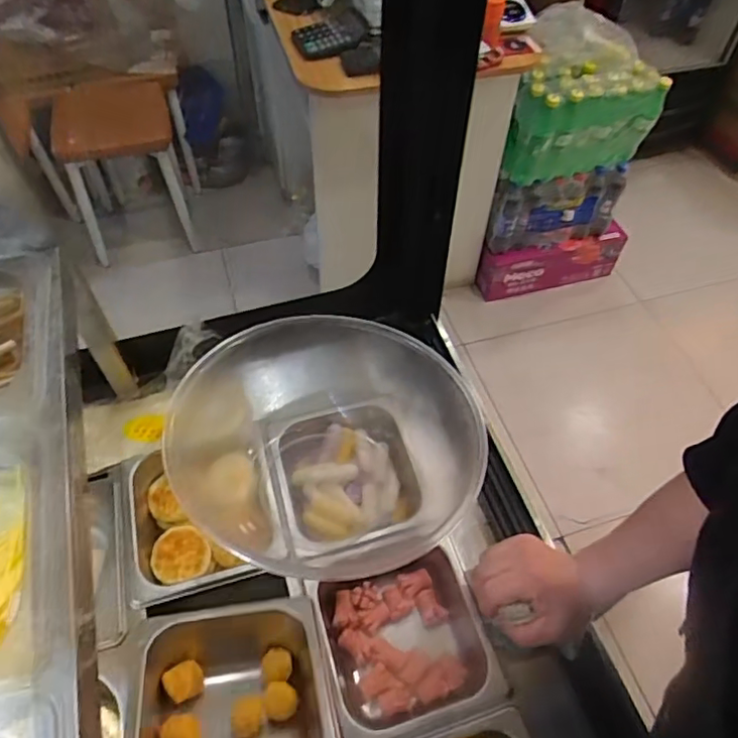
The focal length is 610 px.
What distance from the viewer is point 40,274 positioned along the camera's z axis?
1.657ft

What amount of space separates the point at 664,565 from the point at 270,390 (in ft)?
1.450

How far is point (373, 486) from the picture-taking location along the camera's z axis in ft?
2.223

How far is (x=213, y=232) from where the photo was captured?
2.023 meters

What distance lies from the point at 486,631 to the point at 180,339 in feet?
1.422

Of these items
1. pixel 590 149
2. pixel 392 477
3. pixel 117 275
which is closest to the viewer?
pixel 392 477

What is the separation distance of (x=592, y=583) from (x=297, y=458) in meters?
0.328

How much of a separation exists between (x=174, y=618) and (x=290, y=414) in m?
0.247

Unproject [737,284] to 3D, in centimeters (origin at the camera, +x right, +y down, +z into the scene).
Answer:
(116.4, -26.6, 192.1)

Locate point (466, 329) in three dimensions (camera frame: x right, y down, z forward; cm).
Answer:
(27.7, -11.3, 173.4)

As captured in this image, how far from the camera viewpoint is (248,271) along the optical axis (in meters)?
1.934

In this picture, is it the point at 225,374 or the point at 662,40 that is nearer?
the point at 225,374

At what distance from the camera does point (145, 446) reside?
2.218 feet

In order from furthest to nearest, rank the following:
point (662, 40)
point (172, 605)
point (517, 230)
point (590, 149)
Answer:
point (662, 40) > point (517, 230) > point (590, 149) > point (172, 605)

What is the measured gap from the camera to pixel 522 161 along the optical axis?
1493 millimetres

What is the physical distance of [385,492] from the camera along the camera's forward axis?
67.2 cm

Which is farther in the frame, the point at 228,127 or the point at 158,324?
the point at 228,127

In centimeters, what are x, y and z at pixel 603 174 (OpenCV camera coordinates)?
(61.8, -51.2, 160.4)

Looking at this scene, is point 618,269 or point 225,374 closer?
point 225,374

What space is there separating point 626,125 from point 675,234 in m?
0.619

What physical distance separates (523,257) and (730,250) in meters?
0.747

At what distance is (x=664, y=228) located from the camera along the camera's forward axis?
1.941 m

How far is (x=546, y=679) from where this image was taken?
56.1cm
